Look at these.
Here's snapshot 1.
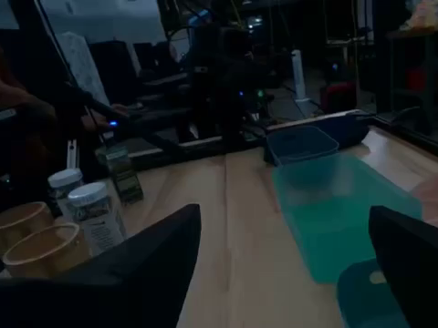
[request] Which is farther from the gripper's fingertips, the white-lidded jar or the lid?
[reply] lid
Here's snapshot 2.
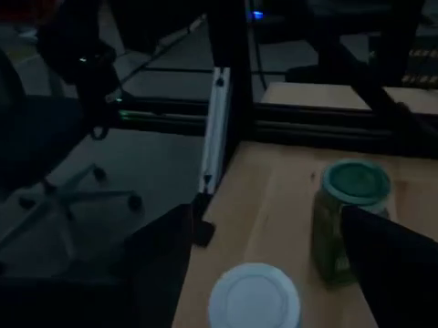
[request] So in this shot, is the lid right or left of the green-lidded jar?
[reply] left
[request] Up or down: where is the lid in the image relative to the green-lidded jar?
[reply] down
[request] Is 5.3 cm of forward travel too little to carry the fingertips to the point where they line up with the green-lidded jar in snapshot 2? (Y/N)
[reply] Y
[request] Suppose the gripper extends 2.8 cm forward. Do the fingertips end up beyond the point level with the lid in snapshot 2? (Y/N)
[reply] Y
